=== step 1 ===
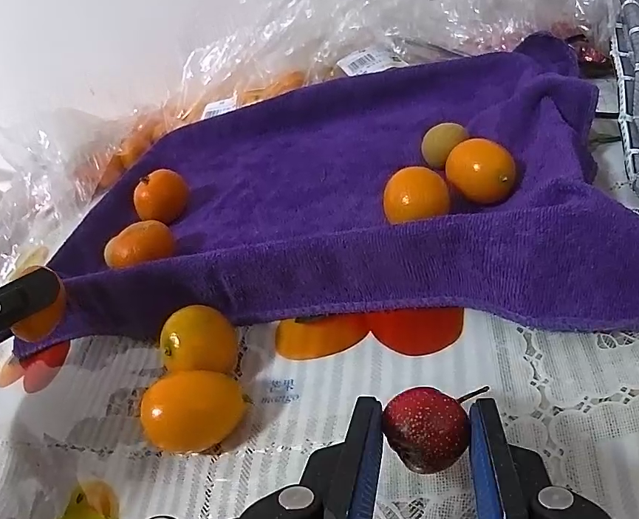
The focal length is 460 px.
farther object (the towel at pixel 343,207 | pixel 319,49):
Pixel 319,49
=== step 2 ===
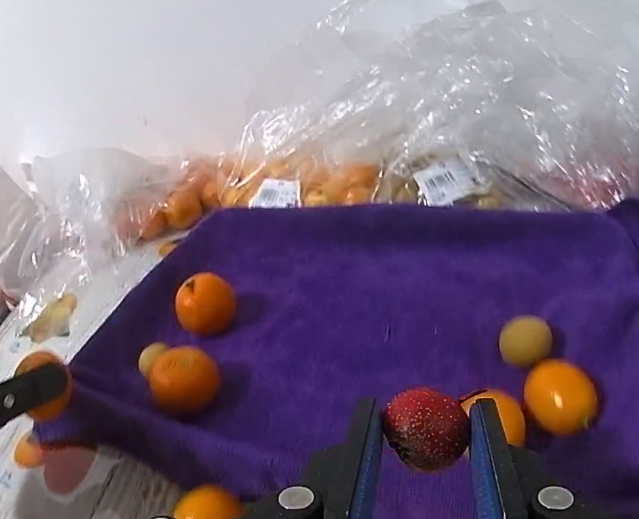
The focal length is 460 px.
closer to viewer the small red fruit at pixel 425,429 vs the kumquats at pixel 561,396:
The small red fruit
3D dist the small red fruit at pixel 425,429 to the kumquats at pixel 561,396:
9.6 cm
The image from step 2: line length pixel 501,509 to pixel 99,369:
28.0 cm
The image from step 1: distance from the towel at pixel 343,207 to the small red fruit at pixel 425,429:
16.4 cm
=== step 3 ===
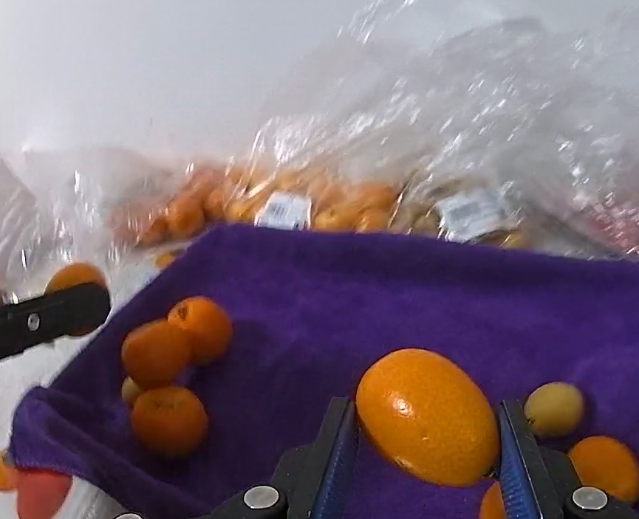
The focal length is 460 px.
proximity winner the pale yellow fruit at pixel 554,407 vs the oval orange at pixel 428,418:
The oval orange
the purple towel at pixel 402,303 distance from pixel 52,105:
62.6 cm
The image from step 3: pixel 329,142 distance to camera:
39.7 cm
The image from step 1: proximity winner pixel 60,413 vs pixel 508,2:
Pixel 60,413
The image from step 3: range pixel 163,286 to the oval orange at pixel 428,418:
25.8 cm
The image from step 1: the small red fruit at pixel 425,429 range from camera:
10.7 cm
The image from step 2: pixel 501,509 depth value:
6.7 cm
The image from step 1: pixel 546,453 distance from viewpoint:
11.5 cm
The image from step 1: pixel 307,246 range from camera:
18.0 cm
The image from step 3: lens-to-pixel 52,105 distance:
59.0 cm
